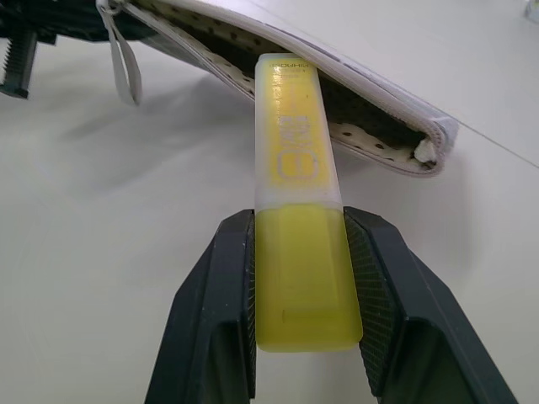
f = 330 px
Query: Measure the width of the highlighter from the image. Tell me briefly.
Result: Close to 24 millimeters.
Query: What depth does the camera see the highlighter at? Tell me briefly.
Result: Around 88 millimeters.
